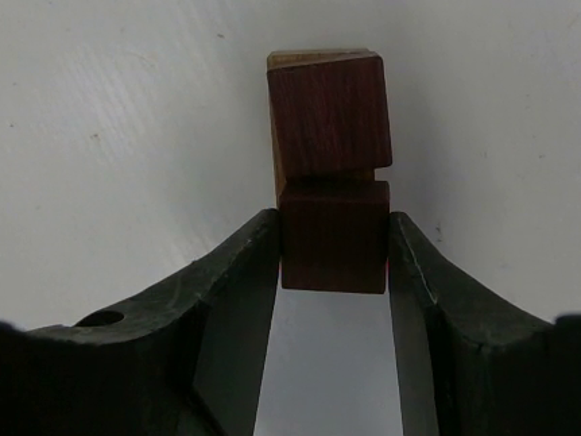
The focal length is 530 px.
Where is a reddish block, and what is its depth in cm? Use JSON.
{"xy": [333, 220], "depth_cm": 14.0}
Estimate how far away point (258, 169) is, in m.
0.169
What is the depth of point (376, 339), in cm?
19.0
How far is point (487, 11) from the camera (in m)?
0.159
